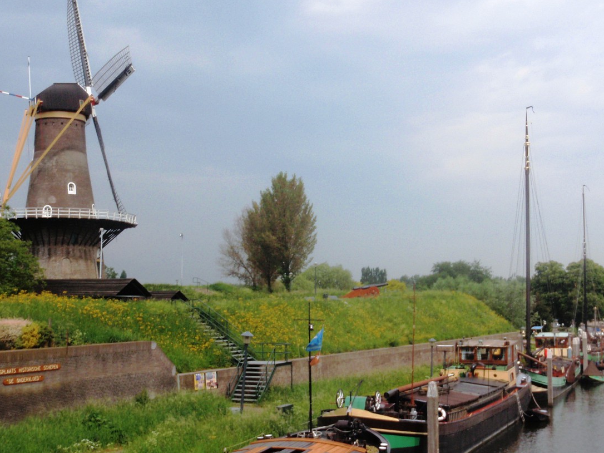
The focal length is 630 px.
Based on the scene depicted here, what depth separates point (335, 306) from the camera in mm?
44113

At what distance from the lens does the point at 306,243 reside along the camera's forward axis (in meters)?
59.4

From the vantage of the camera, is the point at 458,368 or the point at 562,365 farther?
the point at 562,365

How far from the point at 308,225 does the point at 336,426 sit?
1600 inches

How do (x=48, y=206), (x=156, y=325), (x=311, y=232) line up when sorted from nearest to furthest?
(x=156, y=325) < (x=48, y=206) < (x=311, y=232)

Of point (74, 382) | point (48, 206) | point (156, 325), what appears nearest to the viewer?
point (74, 382)

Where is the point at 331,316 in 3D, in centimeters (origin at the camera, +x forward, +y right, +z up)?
(4195, 198, -599)

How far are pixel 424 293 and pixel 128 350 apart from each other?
41.5 m

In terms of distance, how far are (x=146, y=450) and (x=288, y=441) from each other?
15.0 ft

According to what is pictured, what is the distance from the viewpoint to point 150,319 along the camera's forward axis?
2885 centimetres

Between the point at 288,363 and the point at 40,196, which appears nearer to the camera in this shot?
the point at 288,363

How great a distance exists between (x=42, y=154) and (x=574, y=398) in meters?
37.1

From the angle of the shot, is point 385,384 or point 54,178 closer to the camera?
point 385,384

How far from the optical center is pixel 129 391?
76.7 ft

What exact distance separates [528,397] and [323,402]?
1339cm

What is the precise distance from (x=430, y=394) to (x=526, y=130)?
103 ft

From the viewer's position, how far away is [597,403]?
38.4 m

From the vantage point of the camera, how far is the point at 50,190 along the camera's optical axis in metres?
39.1

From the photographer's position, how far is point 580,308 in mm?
79092

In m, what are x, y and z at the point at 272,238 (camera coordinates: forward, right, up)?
(57.29, -2.71, -1.10)

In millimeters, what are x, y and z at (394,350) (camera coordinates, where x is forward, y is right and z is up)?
(39907, 5867, -7890)

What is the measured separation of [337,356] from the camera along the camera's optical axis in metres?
34.3

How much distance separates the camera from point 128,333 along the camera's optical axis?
83.9ft
